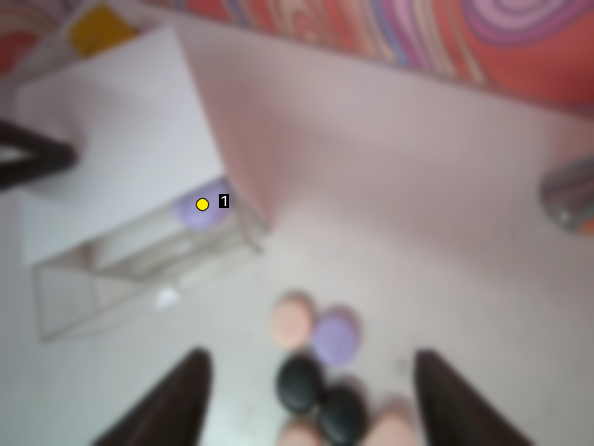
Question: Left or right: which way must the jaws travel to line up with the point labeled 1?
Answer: left

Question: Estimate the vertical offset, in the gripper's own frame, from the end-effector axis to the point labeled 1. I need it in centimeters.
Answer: up by 0.9

